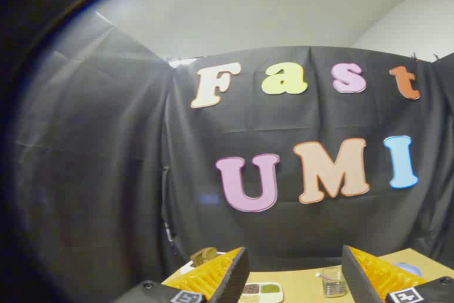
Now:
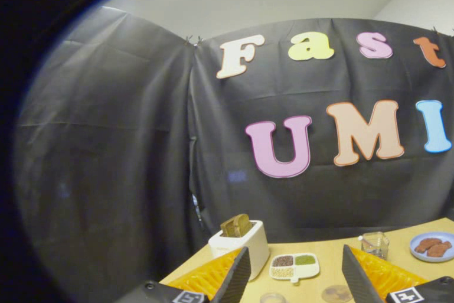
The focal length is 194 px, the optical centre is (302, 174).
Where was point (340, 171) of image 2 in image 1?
[306, 207]
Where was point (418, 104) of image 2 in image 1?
[386, 140]
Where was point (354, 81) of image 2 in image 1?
[324, 118]
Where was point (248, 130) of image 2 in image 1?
[218, 164]
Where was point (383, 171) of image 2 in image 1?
[348, 207]
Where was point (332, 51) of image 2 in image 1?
[305, 84]
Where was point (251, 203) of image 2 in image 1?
[220, 233]
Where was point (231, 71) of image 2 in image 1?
[205, 101]
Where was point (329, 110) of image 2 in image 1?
[296, 149]
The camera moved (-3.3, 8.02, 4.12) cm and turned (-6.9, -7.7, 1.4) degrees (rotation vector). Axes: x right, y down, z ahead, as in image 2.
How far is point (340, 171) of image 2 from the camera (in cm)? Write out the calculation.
Same point in image 1: (306, 207)
Lens distortion: too large to triangulate
Estimated depth ≈ 83.5 cm
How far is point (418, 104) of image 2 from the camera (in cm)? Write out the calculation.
Same point in image 1: (386, 140)
Lens distortion: too large to triangulate
Estimated depth ≈ 77.7 cm
